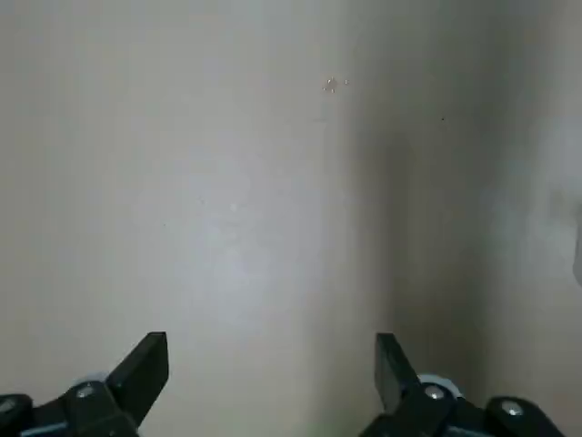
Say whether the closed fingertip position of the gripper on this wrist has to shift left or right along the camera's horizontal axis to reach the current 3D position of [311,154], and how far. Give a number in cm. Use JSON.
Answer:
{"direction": "right", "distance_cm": 3.8}

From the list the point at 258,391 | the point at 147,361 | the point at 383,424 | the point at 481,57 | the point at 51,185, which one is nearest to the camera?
the point at 383,424

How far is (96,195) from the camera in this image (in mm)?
581

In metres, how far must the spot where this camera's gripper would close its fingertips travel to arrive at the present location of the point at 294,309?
0.460

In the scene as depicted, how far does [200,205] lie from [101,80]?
0.244 meters

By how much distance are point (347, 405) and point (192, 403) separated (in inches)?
11.31

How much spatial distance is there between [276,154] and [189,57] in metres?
0.195

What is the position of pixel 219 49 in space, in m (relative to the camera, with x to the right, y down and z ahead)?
(-0.110, -0.261, 0.527)

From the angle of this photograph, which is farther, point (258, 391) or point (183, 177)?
point (258, 391)

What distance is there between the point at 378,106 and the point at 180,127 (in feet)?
1.012

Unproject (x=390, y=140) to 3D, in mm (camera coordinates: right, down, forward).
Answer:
(151, -128, 542)

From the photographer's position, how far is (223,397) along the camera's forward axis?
0.646 metres

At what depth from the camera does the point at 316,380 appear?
63.0cm

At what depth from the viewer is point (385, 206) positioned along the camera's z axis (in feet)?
1.846

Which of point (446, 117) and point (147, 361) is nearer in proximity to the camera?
point (147, 361)

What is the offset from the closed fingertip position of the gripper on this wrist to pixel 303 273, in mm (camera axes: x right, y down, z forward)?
(26, 33, 436)

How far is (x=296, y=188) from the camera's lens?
1.849 ft

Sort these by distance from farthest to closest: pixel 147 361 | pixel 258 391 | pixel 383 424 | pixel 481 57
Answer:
pixel 258 391, pixel 481 57, pixel 147 361, pixel 383 424

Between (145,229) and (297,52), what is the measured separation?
1.224ft

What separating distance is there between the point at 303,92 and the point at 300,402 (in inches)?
21.13

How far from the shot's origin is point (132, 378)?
0.362 feet

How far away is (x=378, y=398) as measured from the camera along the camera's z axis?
630 millimetres

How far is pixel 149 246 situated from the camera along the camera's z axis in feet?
1.953

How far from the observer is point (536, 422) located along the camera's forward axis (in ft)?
0.278

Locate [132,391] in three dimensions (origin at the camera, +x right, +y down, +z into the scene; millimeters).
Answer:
(-51, 53, 111)

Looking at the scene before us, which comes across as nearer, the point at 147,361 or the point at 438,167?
the point at 147,361

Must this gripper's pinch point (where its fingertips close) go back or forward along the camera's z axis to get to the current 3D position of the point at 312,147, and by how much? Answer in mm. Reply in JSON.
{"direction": "forward", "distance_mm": 394}
